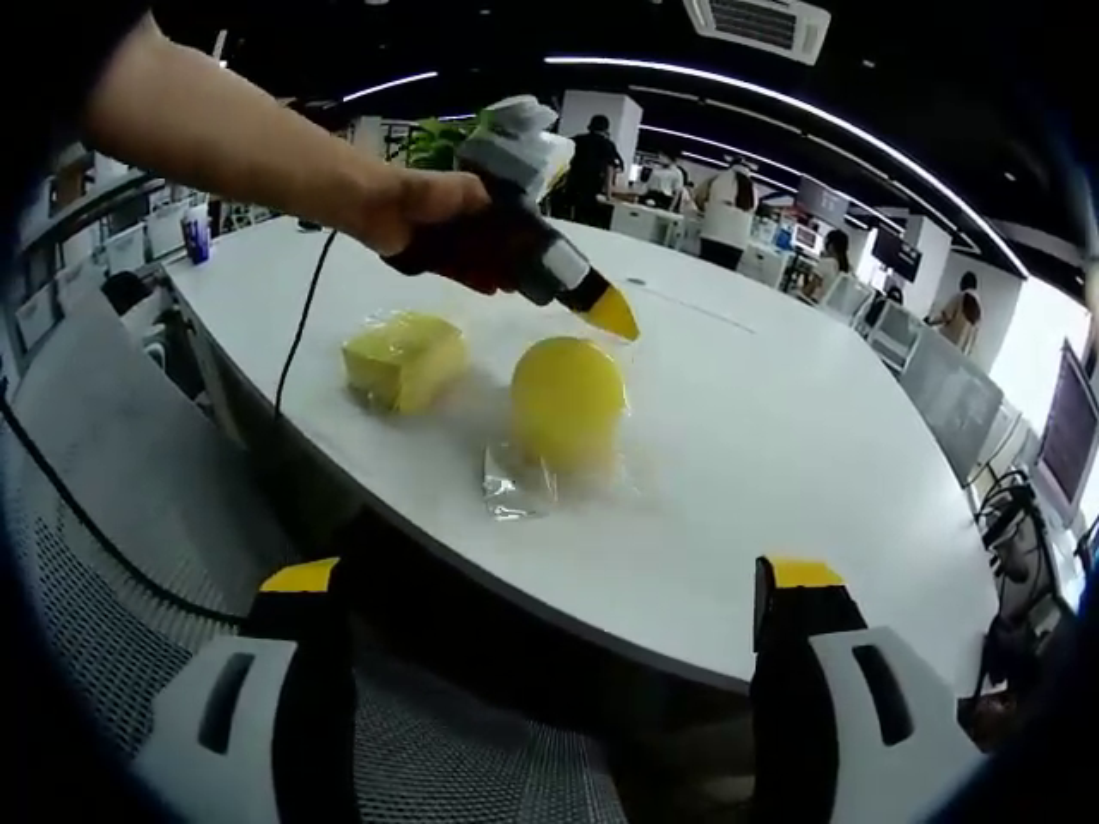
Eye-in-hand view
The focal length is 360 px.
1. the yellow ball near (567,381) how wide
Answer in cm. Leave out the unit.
7.5
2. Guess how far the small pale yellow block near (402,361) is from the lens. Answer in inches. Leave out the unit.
9.8
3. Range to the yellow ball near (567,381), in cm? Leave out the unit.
22.7
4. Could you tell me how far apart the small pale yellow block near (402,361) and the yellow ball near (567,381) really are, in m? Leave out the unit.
0.123
